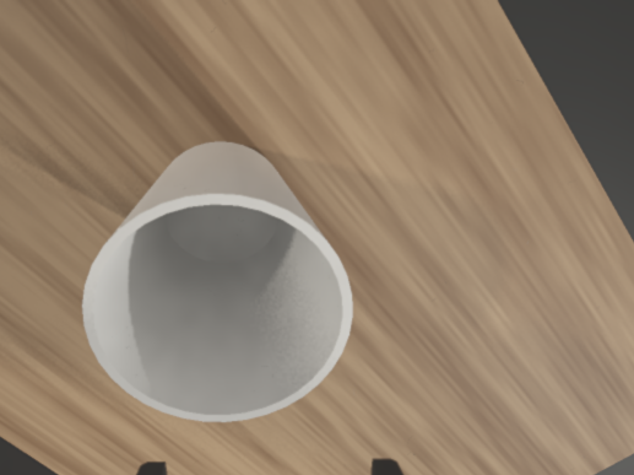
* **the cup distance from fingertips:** 0.133 metres
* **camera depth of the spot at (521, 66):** 0.236 metres
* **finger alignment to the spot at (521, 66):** 0.101 metres right, 0.048 metres up
